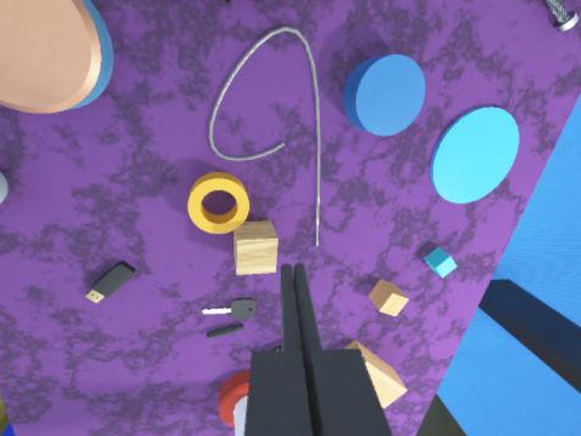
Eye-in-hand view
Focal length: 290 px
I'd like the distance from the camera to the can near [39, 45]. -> 16.5 cm.
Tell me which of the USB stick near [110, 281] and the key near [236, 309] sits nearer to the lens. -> The USB stick.
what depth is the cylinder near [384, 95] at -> 23.7 cm.
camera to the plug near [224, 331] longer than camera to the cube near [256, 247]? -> Yes.
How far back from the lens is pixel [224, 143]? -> 24.8 cm.
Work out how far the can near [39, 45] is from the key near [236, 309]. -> 27.0 cm.
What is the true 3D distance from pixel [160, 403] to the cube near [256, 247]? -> 26.2 cm.
